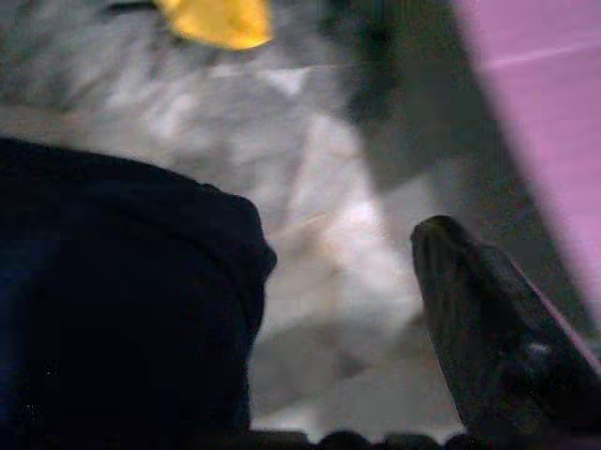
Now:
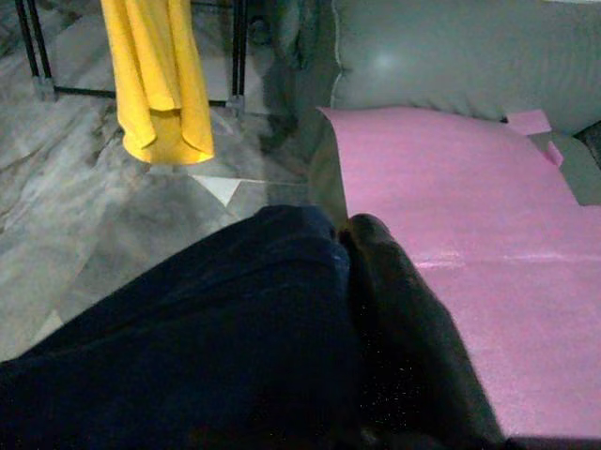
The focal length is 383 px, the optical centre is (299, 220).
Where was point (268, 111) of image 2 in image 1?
out of view
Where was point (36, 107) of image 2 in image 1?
[87, 28]
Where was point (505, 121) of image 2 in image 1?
out of view
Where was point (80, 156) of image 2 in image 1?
[138, 67]
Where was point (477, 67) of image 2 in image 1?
out of view
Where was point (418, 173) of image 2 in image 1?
out of view
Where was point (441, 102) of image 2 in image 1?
out of view
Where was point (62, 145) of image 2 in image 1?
[119, 60]
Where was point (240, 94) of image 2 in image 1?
out of view
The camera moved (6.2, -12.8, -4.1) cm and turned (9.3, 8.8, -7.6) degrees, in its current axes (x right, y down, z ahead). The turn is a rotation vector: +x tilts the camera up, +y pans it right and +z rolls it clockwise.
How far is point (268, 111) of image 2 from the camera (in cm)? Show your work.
Same point in image 1: out of view, so can't triangulate
Estimated depth: about 120.3 cm
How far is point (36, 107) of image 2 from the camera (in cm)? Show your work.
Same point in image 1: (87, 28)
Lens distortion: small
Corrected for the turn = (87, 28) rotated by (-9.3, -8.8, 7.6) degrees = (47, 57)
Disparity in y = 57 - 107 = -50 px
Pixels from centre = 57 - 220 = -163 px
Depth = (focal length * move down - pixels from centre * move ahead) / disparity = (383 * (-12.8) - (-163) * (-4.1)) / (-50) = (-4902.4 - 668.3) / (-50) = -5570.7 / (-50) = 111.4 cm
